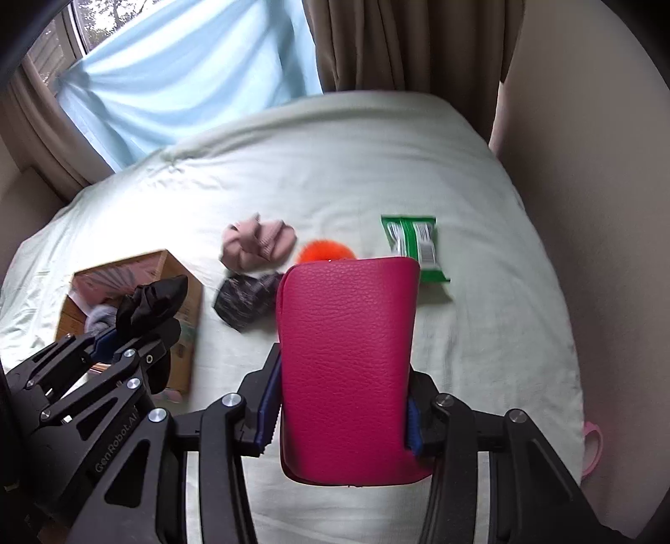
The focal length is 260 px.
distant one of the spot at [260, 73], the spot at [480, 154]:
The spot at [260, 73].
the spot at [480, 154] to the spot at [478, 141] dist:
42 mm.
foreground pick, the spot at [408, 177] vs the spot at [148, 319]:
The spot at [148, 319].
